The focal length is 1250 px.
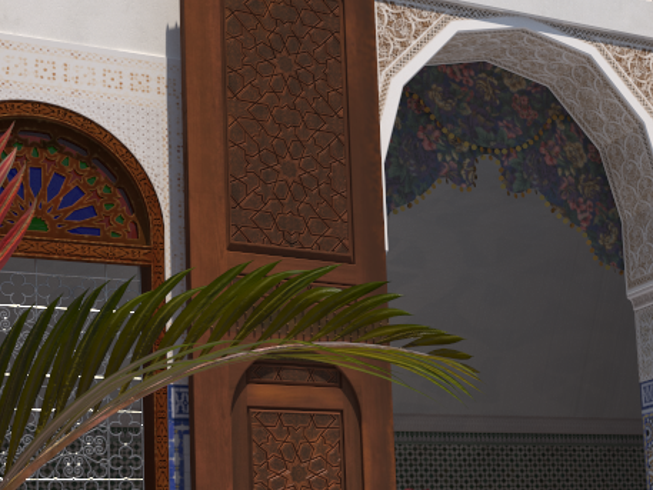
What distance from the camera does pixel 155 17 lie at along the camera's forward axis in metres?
3.54

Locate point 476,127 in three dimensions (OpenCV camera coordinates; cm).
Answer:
(49, -38, 416)

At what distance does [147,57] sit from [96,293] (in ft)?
3.85

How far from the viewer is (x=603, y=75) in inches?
161

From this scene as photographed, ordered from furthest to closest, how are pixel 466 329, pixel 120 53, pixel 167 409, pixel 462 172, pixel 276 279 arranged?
pixel 466 329
pixel 462 172
pixel 120 53
pixel 167 409
pixel 276 279

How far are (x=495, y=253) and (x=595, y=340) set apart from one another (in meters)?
0.73

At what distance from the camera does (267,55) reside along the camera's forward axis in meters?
3.53

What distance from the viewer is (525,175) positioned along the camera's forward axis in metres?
4.20

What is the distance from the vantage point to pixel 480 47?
4.09 metres

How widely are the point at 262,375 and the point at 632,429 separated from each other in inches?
148

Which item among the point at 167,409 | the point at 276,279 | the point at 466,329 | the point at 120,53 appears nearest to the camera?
the point at 276,279

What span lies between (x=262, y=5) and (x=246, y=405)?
1.11 m

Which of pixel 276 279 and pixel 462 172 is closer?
pixel 276 279

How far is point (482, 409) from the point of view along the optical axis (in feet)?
20.4

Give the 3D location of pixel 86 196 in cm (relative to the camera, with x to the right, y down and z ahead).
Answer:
(-61, -12, 335)

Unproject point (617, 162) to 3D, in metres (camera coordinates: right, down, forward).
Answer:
(0.98, -0.28, 4.24)

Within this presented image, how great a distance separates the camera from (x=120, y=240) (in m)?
3.35

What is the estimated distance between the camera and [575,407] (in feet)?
21.0

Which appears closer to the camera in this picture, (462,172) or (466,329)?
(462,172)

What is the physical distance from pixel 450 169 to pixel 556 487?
2.72m

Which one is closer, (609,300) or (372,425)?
(372,425)

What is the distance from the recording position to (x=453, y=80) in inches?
164

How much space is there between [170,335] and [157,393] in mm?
852
